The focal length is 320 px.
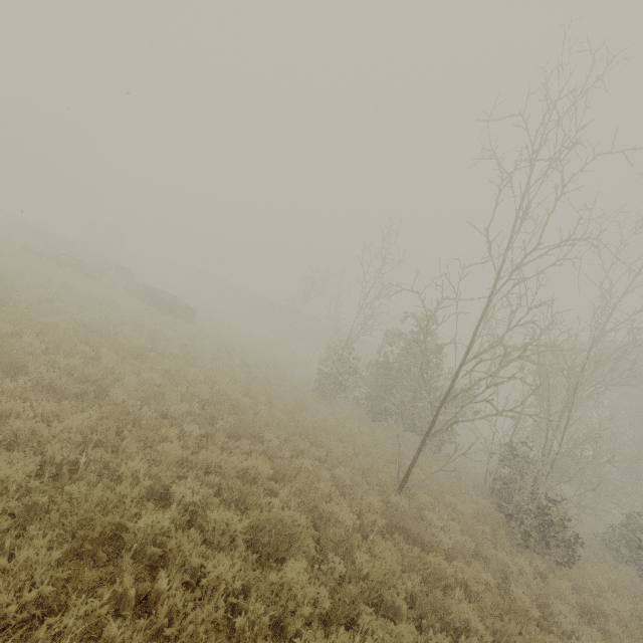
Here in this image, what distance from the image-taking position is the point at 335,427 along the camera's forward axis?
41.3 feet

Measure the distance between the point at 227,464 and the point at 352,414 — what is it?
1208cm

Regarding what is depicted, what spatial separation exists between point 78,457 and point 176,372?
5.86m

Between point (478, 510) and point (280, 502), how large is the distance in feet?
28.3

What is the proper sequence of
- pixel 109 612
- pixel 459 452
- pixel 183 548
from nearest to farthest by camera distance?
pixel 109 612 < pixel 183 548 < pixel 459 452

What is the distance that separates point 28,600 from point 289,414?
9.57 m

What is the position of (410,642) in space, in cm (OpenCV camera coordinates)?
(129, 467, 468)

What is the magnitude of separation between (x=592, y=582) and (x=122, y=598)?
13321 mm

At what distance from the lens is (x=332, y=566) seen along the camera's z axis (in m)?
5.40

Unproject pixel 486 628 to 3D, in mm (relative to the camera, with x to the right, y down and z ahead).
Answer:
(2872, 5333, 5586)

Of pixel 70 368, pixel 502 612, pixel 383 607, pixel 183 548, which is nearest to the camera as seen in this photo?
pixel 183 548

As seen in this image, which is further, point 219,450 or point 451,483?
point 451,483

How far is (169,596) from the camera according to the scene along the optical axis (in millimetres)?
3746

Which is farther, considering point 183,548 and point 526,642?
point 526,642

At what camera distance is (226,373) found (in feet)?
46.3

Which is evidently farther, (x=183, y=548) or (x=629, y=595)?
(x=629, y=595)

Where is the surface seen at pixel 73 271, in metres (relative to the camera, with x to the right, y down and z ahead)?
(-17.20, -3.45, 22.33)

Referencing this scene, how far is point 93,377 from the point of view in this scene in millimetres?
7887

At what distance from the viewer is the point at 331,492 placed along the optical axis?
770 centimetres
